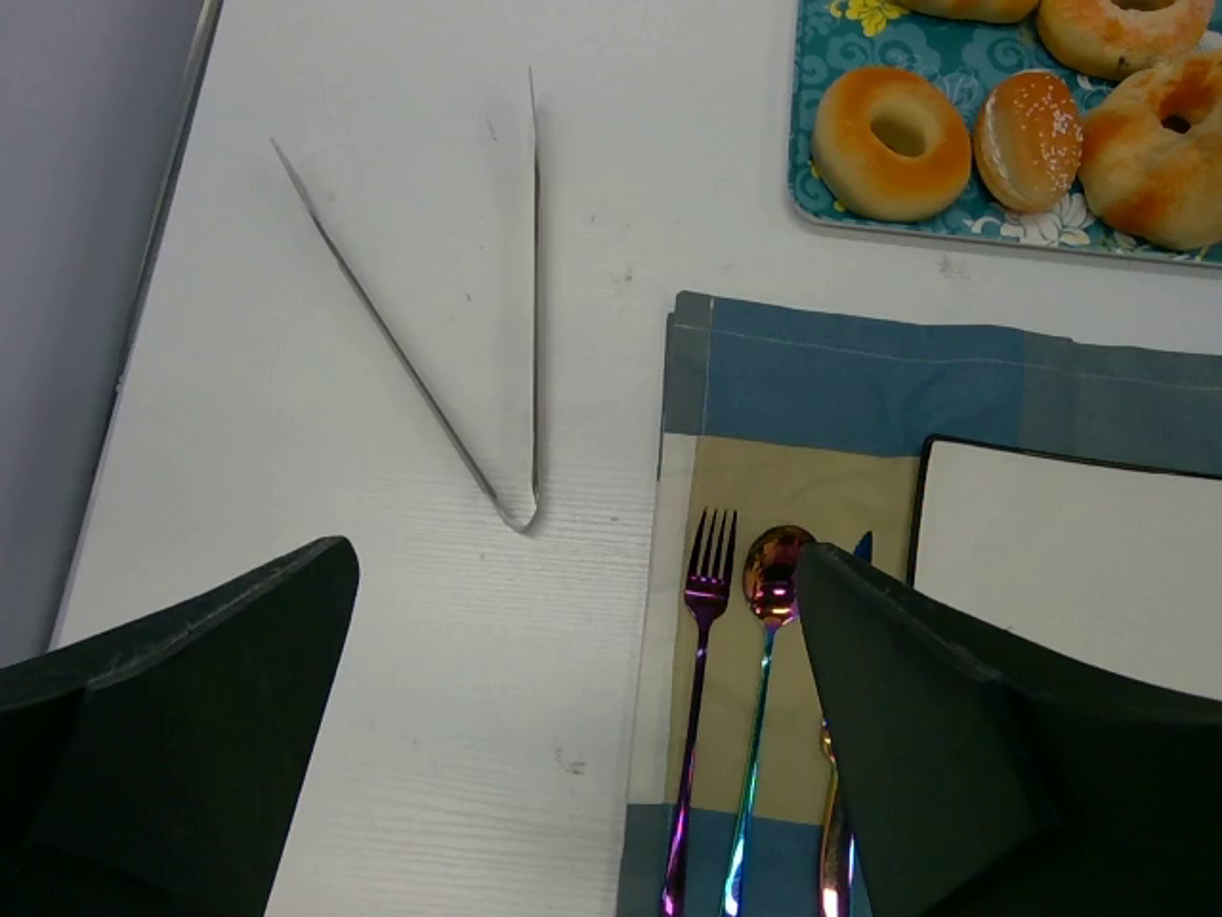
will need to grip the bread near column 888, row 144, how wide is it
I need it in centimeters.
~8.8 centimeters

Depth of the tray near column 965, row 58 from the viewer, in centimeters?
~46.9 centimeters

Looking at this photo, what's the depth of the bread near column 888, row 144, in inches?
~16.9 inches

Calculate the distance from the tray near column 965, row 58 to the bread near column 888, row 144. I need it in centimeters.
~10.4 centimeters

